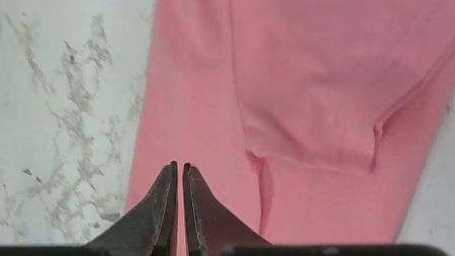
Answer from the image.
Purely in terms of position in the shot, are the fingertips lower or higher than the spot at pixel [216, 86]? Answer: lower
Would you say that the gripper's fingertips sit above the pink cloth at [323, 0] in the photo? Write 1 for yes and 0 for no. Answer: 0
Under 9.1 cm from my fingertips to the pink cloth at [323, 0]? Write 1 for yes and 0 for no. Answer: 0
